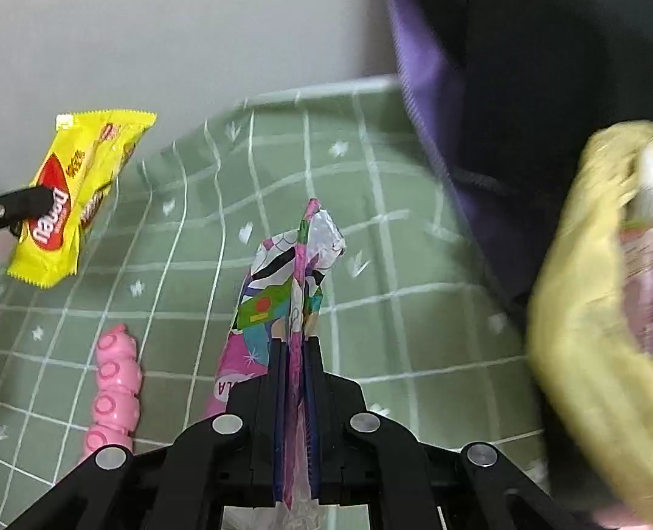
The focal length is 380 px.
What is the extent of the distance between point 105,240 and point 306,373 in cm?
31.0

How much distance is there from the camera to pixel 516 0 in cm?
15.9

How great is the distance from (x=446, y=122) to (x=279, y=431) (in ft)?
0.743

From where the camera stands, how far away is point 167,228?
0.324 meters

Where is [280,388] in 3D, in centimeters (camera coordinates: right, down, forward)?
(-1.1, 3.1, 9.1)

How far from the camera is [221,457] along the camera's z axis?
69mm

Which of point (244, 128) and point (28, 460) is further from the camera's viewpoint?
point (244, 128)

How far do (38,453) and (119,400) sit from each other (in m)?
0.095

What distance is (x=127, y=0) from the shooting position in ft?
0.759

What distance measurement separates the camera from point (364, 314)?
0.233m

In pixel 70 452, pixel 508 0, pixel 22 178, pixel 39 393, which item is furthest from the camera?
pixel 22 178

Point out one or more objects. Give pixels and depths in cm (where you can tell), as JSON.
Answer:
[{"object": "pink segmented toy", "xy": [112, 389], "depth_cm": 20.0}, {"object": "yellow trash bag", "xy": [614, 335]}, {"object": "pink patterned wrapper", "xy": [286, 274]}]

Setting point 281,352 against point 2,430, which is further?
point 2,430

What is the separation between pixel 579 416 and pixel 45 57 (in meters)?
0.469

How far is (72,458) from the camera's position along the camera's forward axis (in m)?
0.187

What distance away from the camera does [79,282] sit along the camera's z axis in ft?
0.950

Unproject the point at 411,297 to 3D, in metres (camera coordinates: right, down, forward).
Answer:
(0.050, 0.019, 0.219)

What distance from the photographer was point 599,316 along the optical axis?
10.5cm
